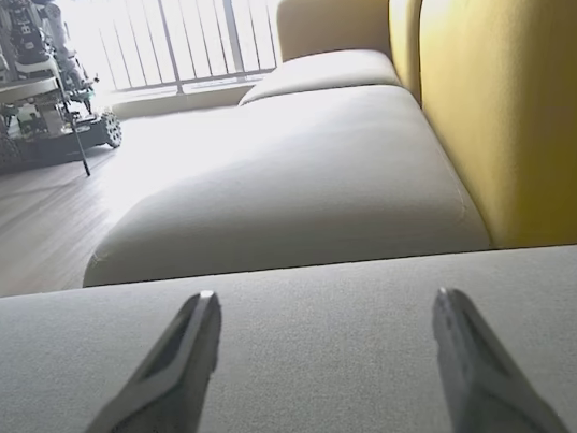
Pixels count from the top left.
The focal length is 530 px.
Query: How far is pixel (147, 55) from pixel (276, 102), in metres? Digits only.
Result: 2.63
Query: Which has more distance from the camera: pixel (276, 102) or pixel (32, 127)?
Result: pixel (32, 127)
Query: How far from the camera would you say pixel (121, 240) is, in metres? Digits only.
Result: 0.77
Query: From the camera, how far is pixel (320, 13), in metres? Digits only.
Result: 2.66
